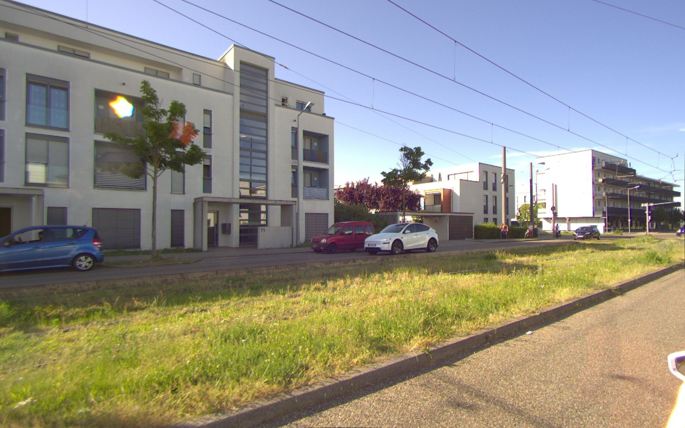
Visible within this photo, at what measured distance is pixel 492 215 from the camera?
46438 mm

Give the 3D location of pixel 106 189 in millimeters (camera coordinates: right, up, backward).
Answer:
(-12957, 1408, -19082)

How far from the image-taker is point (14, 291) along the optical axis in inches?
304

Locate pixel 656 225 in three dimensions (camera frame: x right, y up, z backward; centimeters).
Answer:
(6973, -182, -7871)

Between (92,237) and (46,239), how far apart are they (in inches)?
49.1

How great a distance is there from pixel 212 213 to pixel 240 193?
2331 millimetres

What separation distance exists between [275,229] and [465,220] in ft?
72.0

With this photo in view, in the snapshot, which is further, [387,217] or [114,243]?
[387,217]

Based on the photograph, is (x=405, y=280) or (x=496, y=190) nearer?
(x=405, y=280)

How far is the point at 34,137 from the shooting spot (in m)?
17.3

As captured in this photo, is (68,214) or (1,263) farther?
(68,214)

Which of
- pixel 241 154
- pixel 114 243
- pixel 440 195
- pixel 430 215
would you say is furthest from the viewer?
pixel 440 195

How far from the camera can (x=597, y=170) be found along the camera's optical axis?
74922mm

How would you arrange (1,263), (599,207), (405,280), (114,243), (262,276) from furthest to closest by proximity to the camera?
(599,207) > (114,243) > (1,263) > (262,276) > (405,280)

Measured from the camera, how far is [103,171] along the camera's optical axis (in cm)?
1910

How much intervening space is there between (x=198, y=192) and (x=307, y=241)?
7617 mm

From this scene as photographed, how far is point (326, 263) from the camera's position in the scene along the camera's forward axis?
12824 mm

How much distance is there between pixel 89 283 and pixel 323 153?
21390mm

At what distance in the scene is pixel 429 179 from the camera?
44.4 m

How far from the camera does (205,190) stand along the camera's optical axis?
2250 centimetres

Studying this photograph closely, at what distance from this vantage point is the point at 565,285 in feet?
22.4

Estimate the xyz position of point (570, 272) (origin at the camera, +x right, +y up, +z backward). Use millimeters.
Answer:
(5699, -1355, -8882)

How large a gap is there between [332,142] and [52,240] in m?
20.6
